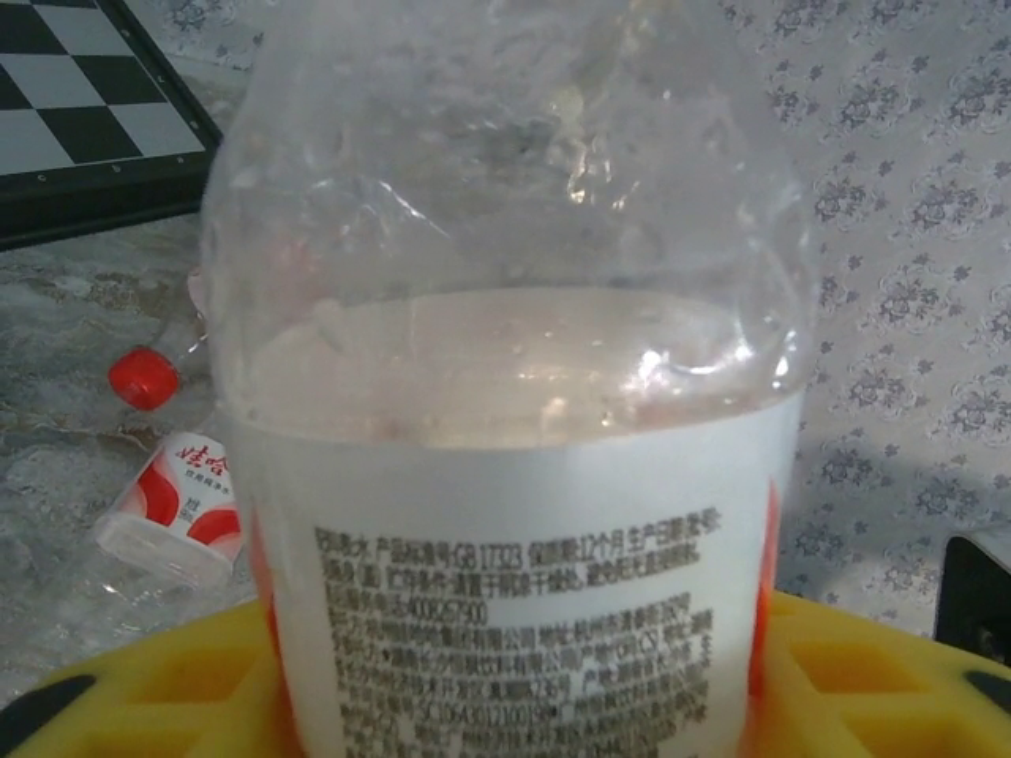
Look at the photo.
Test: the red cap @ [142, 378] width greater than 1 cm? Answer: yes
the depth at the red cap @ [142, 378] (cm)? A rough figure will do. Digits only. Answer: 31
